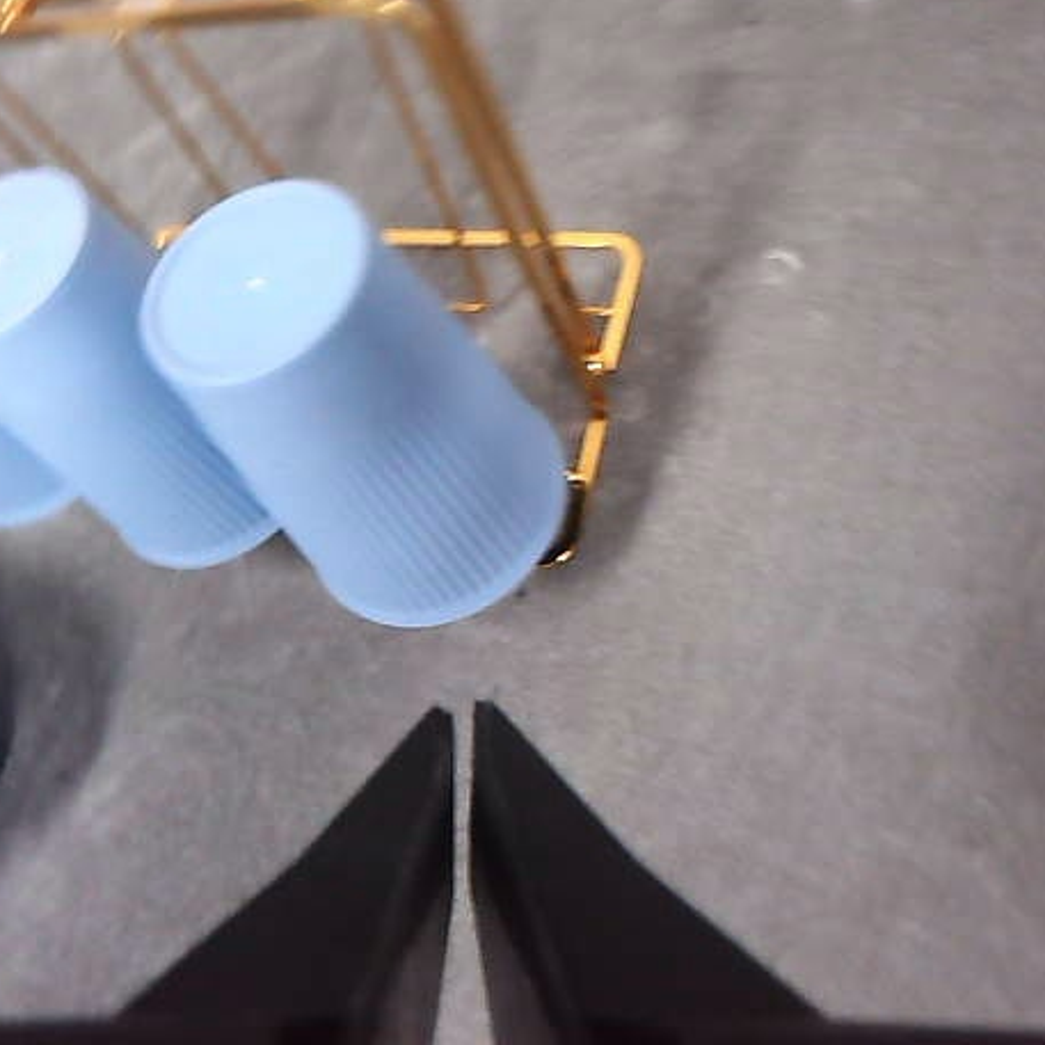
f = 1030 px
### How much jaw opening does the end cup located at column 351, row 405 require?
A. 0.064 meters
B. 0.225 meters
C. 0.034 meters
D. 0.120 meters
A. 0.064 meters

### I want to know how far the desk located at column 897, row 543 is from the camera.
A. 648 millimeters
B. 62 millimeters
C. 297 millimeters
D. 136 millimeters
C. 297 millimeters

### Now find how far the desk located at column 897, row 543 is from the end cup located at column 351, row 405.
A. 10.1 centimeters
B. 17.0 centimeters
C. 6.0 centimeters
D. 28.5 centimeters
B. 17.0 centimeters

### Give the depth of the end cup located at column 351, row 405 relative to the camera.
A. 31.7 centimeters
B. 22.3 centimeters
B. 22.3 centimeters

